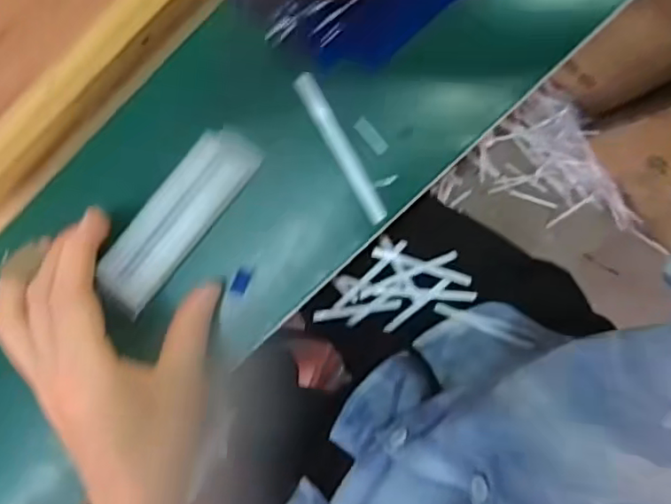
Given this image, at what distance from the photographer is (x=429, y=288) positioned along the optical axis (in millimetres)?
461

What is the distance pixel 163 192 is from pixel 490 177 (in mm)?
817

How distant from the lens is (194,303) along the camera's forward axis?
0.29 meters

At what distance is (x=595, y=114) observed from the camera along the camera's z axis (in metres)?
0.98

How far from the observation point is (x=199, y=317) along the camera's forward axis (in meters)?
0.29

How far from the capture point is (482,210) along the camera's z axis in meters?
1.03

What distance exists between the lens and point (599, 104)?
0.94 metres

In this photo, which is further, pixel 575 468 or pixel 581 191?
pixel 581 191

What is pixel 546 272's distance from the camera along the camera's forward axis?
1.764 feet

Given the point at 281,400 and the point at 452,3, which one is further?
the point at 281,400

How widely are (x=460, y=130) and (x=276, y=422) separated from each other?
29.1 cm

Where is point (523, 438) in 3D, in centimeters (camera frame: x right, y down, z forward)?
(8.3, 8.3, 27.5)

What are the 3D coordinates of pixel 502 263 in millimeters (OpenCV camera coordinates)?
(149, 11, 552)

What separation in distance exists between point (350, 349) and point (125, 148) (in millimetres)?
250

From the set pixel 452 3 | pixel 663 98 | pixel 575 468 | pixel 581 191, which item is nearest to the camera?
pixel 575 468

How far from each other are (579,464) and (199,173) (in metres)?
0.20

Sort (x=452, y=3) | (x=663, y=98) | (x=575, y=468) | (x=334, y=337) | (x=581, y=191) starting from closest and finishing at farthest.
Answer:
(x=575, y=468) → (x=452, y=3) → (x=334, y=337) → (x=663, y=98) → (x=581, y=191)

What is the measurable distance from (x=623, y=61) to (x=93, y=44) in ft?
2.38

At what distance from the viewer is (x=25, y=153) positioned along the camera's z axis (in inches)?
10.30

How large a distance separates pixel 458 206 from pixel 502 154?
0.11m

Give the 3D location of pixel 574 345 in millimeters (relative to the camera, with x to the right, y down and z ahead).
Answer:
(118, 46, 306)

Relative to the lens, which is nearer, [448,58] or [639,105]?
[448,58]

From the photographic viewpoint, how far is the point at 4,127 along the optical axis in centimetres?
25.7
